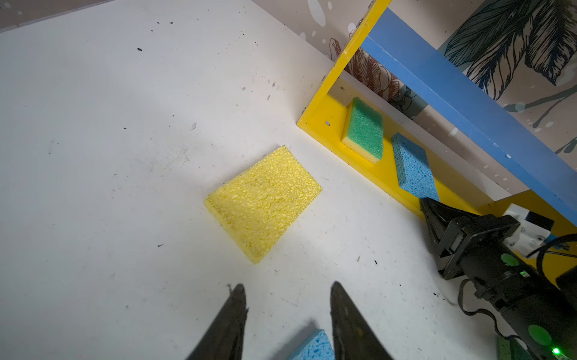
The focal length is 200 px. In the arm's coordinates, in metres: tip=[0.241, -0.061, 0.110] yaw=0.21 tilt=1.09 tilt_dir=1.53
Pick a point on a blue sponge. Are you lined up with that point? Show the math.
Blue sponge: pixel (413, 170)
Going straight down, the gripper lands at: (231, 303)
Gap right in the image ≈ 0.289 m
Gap up in the image ≈ 0.192 m
Image right, in the arm's axes = (cos(yaw), sin(yaw)) = (cos(0.21), sin(0.21)) = (0.978, 0.208)
Image up, in the arm's axes = (-sin(yaw), cos(yaw)) = (-0.208, 0.978)
Move = gap right × image right + gap up × image up = 0.289 × (0.978, 0.208) + 0.192 × (-0.208, 0.978) = (0.243, 0.248) m
Target = tip + move = (0.241, -0.061) + (0.243, 0.248) = (0.484, 0.187) m
Distance to move = √(0.243² + 0.248²) = 0.347 m
Lined up (within 0.02 m)? 0.347 ≥ 0.02, so no
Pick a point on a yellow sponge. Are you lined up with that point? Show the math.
Yellow sponge: pixel (259, 203)
Going straight down, the gripper lands at: (231, 303)
Gap right in the image ≈ 0.014 m
Gap up in the image ≈ 0.084 m
Image right, in the arm's axes = (cos(yaw), sin(yaw)) = (cos(0.21), sin(0.21)) = (0.978, 0.208)
Image up, in the arm's axes = (-sin(yaw), cos(yaw)) = (-0.208, 0.978)
Move = gap right × image right + gap up × image up = 0.014 × (0.978, 0.208) + 0.084 × (-0.208, 0.978) = (-0.004, 0.085) m
Target = tip + move = (0.241, -0.061) + (-0.004, 0.085) = (0.237, 0.024) m
Distance to move = √((-0.004)² + 0.085²) = 0.085 m
Lined up (within 0.02 m)? 0.085 ≥ 0.02, so no
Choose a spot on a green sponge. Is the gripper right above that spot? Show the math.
Green sponge: pixel (363, 125)
Going straight down, the gripper lands at: (231, 303)
Gap right in the image ≈ 0.185 m
Gap up in the image ≈ 0.247 m
Image right, in the arm's axes = (cos(yaw), sin(yaw)) = (cos(0.21), sin(0.21)) = (0.978, 0.208)
Image up, in the arm's axes = (-sin(yaw), cos(yaw)) = (-0.208, 0.978)
Move = gap right × image right + gap up × image up = 0.185 × (0.978, 0.208) + 0.247 × (-0.208, 0.978) = (0.130, 0.280) m
Target = tip + move = (0.241, -0.061) + (0.130, 0.280) = (0.371, 0.219) m
Distance to move = √(0.130² + 0.280²) = 0.309 m
Lined up (within 0.02 m)? 0.309 ≥ 0.02, so no
